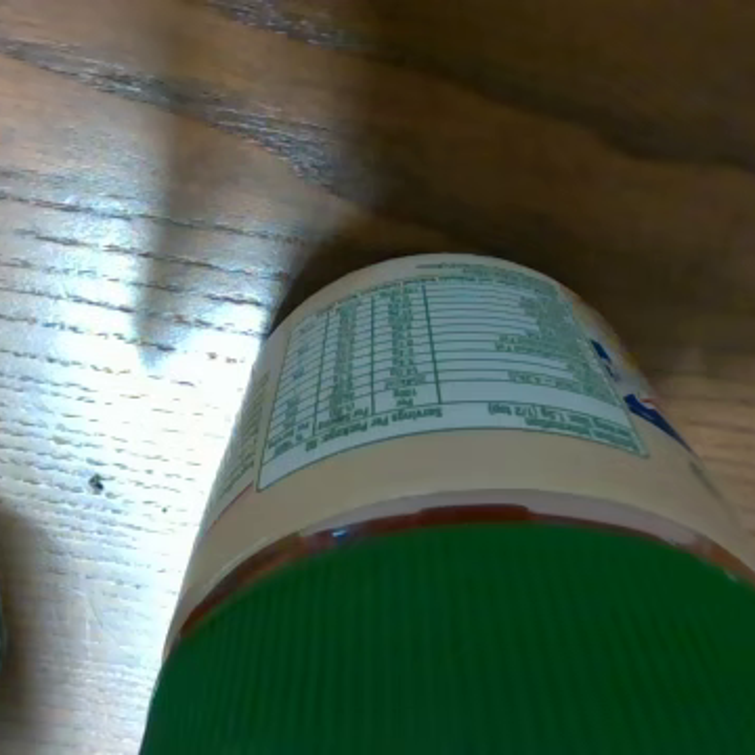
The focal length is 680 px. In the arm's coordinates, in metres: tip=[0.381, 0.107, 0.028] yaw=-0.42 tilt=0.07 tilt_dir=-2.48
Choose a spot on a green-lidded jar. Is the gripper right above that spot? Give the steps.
Green-lidded jar: at (479, 586)
Where the gripper would land: (339, 460)
Error right in the image ≈ 0.014 m
Error up in the image ≈ 0.033 m, ignoring height (the point only appears below the landing spot because of the viewpoint)
Image right, in the arm's axes = (cos(yaw), sin(yaw)) = (cos(-0.42), sin(-0.42)) = (0.913, -0.408)
Image up, in the arm's axes = (-sin(yaw), cos(yaw)) = (0.408, 0.913)
Move = error right · image right + error up · image up = 0.014 · (0.913, -0.408) + 0.033 · (0.408, 0.913) = (0.026, 0.024) m
New position = tip + move = (0.381, 0.107) + (0.026, 0.024) = (0.407, 0.131) m
Length of the move = √(0.026² + 0.024²) = 0.035 m
Lined up (within 0.02 m)? 0.035 ≥ 0.02, so no
